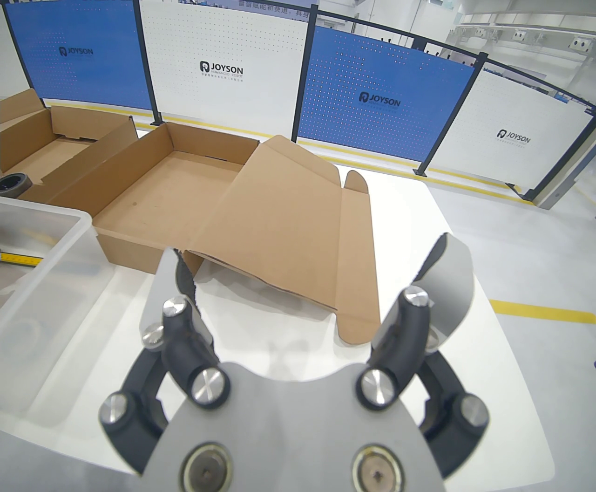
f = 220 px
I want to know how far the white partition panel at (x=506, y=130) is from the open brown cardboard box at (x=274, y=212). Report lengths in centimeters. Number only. 290.2
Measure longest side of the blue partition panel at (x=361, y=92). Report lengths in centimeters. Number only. 140.7
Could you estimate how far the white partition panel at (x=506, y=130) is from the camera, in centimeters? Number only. 208.0
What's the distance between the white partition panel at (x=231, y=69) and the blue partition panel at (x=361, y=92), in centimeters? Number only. 123.0
